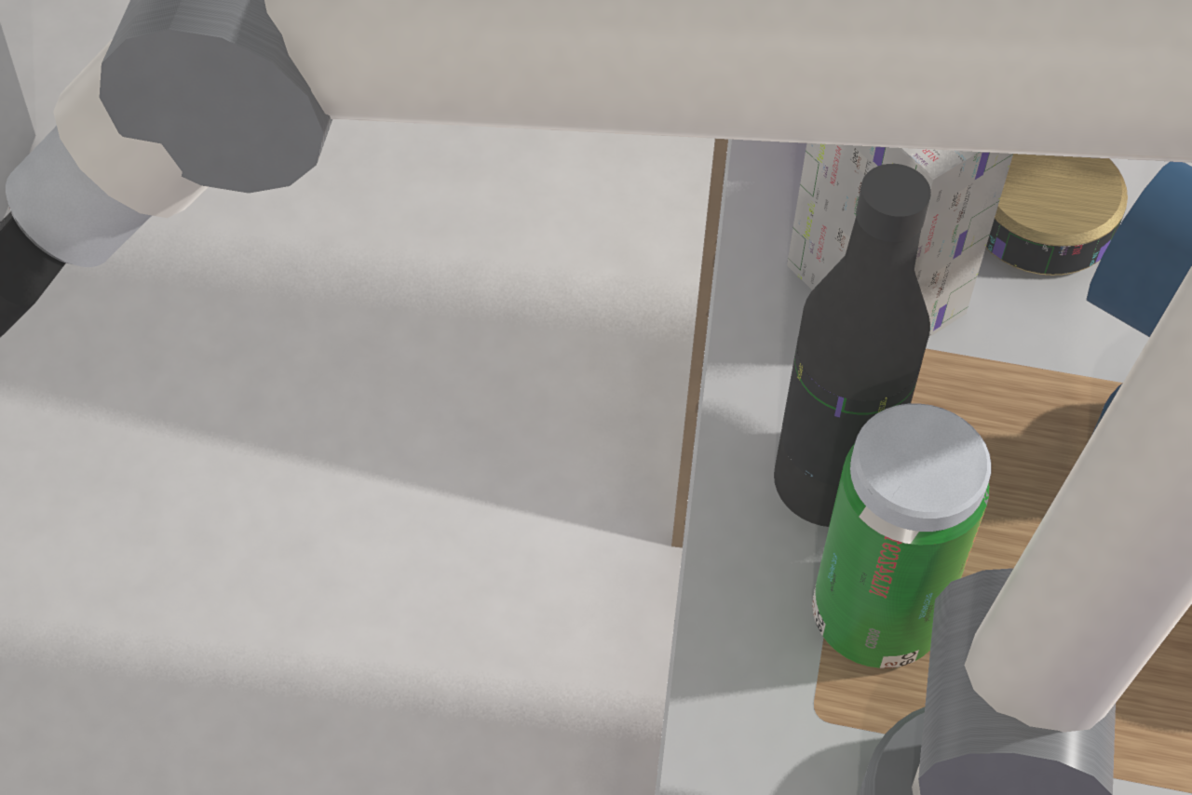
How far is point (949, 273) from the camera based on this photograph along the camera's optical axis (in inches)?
40.69

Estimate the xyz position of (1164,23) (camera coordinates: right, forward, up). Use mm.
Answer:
(145, 496, 95)

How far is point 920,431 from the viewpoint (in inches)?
34.16

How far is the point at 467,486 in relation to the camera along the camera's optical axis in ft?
6.766

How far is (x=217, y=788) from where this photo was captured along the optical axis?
186.1 cm

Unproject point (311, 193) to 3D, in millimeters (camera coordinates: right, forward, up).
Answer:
(-335, 2290, 241)

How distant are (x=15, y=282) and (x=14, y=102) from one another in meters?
1.655

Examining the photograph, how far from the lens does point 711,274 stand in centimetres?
165.0

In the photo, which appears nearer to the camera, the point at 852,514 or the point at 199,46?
the point at 199,46

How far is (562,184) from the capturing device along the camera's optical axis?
230.6 cm

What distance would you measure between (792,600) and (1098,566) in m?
0.328

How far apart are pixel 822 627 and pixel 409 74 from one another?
0.441m

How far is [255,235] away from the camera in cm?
225.2

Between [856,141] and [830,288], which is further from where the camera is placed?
[830,288]

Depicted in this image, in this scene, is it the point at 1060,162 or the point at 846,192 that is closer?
the point at 846,192

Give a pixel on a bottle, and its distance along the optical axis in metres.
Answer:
(855,342), 0.886 metres

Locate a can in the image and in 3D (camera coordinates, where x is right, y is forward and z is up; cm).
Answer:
(1057, 213), at (25.8, 108.7, 10.3)

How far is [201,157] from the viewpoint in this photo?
0.673 m

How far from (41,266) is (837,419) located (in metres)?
0.393
